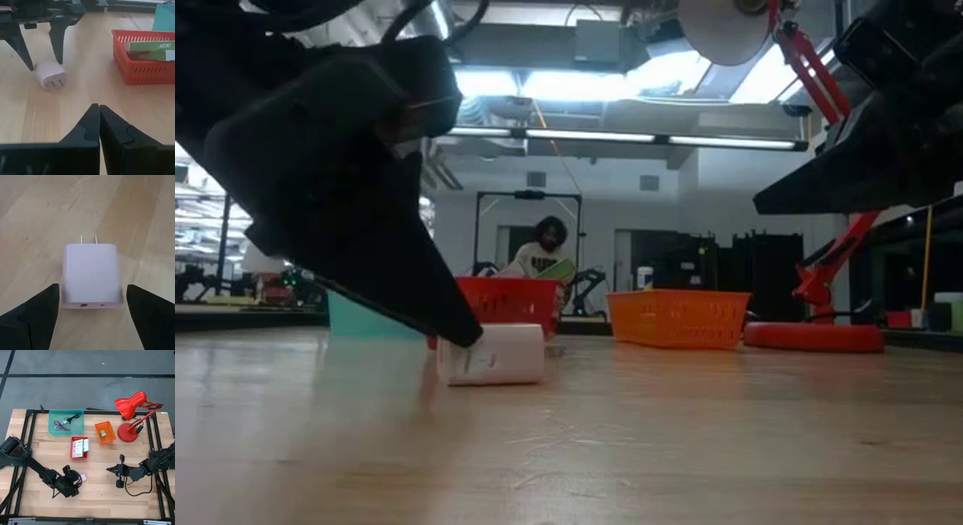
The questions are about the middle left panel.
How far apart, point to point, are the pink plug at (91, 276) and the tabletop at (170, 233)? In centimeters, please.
10.8 cm
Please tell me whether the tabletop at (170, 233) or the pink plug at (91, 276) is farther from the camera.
the tabletop
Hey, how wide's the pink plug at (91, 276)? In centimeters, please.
4.1 cm
